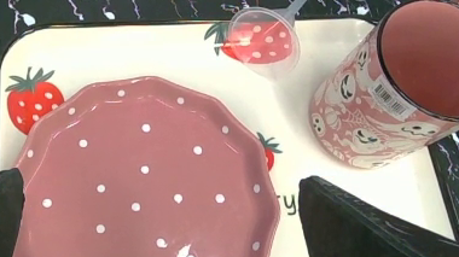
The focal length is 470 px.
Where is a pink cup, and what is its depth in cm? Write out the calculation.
Location: (426, 75)
Edges: (381, 20), (438, 139)
Size in pixels = sqrt((438 - 381)^2 + (139 - 20)^2) = 132 px
Real size: about 8.4 cm
Depth = focal length * real size / size in pixels = 470 * 8.4 / 132 = 29.9 cm
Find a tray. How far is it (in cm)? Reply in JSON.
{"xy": [83, 54], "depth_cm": 39.6}
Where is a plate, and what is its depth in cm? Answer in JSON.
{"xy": [152, 209], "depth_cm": 34.9}
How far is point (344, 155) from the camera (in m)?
0.367
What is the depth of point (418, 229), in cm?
9.9
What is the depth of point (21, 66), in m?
0.383
